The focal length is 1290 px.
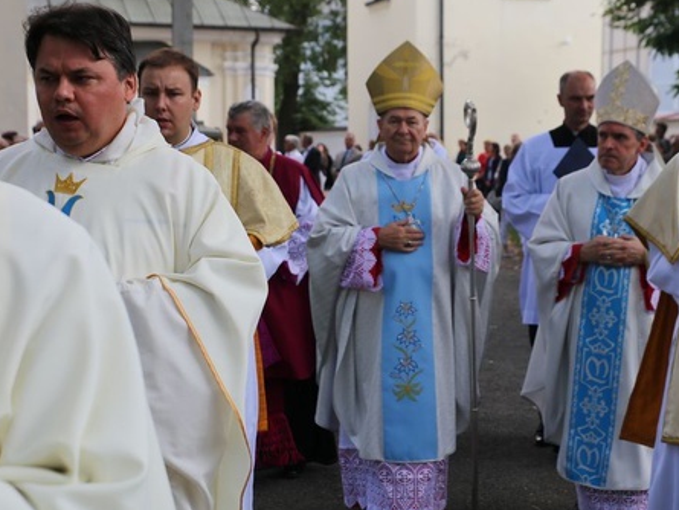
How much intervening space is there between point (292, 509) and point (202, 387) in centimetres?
335

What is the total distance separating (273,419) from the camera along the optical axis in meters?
7.31

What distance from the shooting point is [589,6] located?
3542 centimetres

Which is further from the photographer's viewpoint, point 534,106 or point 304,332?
point 534,106

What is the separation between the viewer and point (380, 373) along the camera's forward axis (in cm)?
621

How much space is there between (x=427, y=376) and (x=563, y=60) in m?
30.5

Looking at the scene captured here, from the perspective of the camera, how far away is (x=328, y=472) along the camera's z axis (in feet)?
24.6

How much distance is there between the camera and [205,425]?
11.4 feet

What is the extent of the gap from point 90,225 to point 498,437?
4874mm

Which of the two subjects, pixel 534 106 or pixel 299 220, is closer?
pixel 299 220

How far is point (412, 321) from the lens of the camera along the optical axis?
623 centimetres

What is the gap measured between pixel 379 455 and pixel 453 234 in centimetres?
113

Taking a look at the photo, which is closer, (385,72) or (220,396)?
(220,396)

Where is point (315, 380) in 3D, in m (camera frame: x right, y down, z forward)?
(-0.14, 0.72, 7.46)

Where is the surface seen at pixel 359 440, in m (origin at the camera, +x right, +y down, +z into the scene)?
(0.10, 0.89, 6.19)

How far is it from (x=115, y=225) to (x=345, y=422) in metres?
2.97

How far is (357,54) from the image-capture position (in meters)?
38.2

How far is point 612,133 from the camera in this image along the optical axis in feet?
19.8

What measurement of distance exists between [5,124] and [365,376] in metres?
8.14

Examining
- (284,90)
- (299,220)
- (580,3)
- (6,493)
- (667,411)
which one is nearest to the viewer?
(6,493)

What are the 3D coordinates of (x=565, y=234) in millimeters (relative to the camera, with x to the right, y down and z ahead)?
(1085, -99, 6174)

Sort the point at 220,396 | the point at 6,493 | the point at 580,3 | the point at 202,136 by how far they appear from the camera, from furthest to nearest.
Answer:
the point at 580,3, the point at 202,136, the point at 220,396, the point at 6,493

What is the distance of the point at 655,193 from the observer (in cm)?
499
